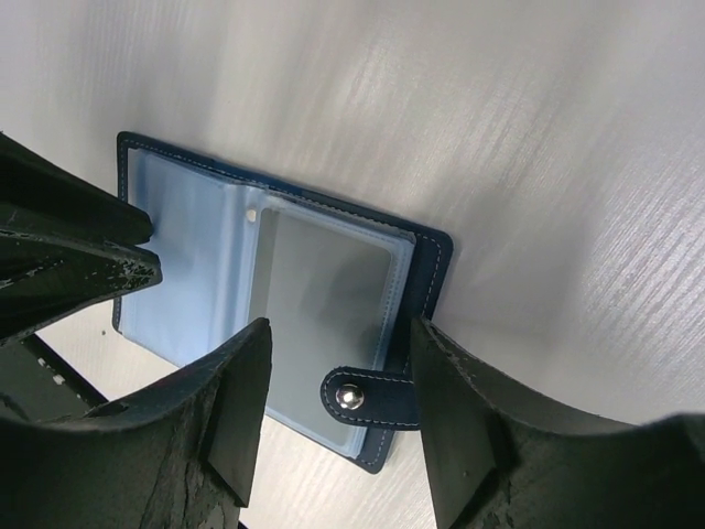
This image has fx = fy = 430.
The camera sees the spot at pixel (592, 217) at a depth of 12.2 centimetres.
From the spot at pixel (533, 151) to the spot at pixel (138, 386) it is 23.5 centimetres.
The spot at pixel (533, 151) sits 12.4 centimetres from the camera.
